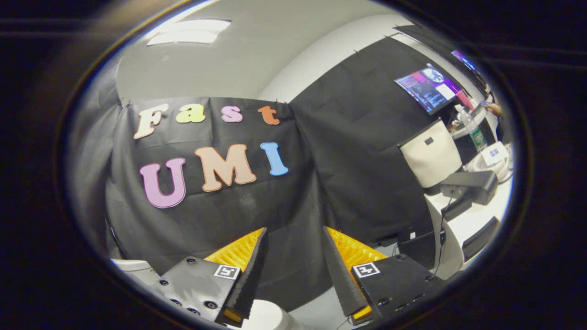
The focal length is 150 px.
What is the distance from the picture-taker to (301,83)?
156.1 centimetres

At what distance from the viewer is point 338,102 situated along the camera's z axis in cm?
119.1

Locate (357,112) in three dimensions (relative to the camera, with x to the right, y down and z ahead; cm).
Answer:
(50.1, -55.9, 108.2)

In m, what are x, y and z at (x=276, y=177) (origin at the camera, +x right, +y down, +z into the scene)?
(-0.143, 0.053, 1.043)

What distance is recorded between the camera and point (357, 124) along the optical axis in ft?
3.580

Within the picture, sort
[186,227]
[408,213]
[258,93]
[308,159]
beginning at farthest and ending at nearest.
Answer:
[258,93], [308,159], [408,213], [186,227]

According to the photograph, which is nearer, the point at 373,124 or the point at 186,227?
the point at 186,227

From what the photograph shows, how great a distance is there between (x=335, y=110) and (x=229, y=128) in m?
0.916

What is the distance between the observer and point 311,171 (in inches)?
50.88

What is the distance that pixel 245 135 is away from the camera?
3.462 ft

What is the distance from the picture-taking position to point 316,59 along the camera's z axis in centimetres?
135.4

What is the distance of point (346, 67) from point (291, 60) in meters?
1.187

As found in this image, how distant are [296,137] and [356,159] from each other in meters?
0.605

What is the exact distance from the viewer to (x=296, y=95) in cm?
163.4

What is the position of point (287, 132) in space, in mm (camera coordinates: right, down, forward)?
(-84, -409, 1354)

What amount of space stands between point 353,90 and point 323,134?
0.550m

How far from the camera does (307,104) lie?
1.438 meters

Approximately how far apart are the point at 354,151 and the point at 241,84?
2.154 meters

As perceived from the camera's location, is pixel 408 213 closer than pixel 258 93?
Yes

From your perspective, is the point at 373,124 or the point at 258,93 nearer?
the point at 373,124

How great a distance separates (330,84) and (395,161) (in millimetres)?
1032

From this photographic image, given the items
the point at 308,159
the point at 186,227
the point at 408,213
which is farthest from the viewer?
the point at 308,159

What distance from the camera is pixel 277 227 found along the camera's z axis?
873 millimetres
